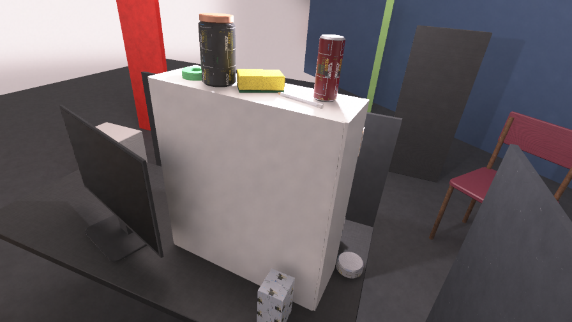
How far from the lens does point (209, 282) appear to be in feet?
2.959

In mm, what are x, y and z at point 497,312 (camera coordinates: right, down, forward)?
(505, 361, 721)

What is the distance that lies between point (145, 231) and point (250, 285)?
344 millimetres

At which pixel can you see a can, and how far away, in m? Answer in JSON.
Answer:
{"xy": [329, 67], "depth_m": 0.629}

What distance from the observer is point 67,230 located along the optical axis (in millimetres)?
1049

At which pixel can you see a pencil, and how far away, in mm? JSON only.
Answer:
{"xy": [301, 100], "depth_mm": 651}

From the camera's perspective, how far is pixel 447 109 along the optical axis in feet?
7.843

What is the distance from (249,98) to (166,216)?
27.60 inches

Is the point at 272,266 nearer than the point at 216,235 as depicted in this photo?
Yes

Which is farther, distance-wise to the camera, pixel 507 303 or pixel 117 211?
pixel 117 211

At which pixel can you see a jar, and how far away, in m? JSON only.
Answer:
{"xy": [217, 49], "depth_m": 0.668}

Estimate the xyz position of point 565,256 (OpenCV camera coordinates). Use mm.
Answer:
(496, 169, 536)

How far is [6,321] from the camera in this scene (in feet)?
4.532

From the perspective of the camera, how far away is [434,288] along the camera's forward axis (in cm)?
169.4

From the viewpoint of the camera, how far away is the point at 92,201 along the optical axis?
1.191 metres

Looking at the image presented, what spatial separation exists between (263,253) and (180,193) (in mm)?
301

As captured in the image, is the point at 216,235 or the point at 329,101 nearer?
the point at 329,101

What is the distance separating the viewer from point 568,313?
19.57 inches

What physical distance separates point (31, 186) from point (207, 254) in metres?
2.093

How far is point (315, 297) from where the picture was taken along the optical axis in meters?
0.820
